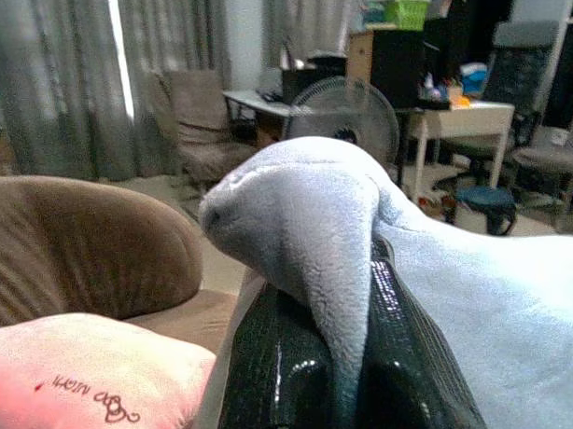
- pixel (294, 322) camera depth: 64mm
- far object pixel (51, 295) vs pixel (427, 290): Pixel (51, 295)
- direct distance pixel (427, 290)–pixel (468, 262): 18mm
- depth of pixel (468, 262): 106mm
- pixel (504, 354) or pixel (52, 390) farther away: Pixel (52, 390)
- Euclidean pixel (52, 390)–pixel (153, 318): 378mm
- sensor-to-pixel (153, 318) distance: 820mm
